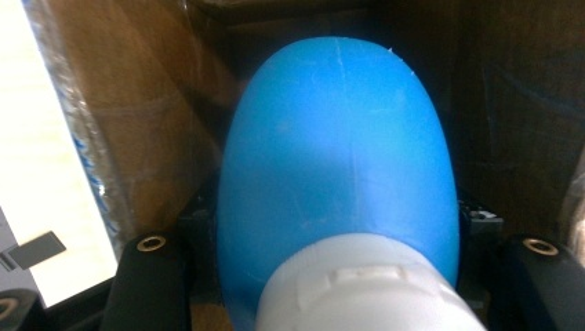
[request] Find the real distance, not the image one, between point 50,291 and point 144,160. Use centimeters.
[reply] 30.4 cm
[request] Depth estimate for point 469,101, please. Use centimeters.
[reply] 9.8 cm
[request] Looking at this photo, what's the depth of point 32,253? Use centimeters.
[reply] 26.4 cm
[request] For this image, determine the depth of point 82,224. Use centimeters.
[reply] 25.5 cm
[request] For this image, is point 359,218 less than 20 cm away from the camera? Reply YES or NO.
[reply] YES
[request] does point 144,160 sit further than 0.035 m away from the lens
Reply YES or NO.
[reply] YES
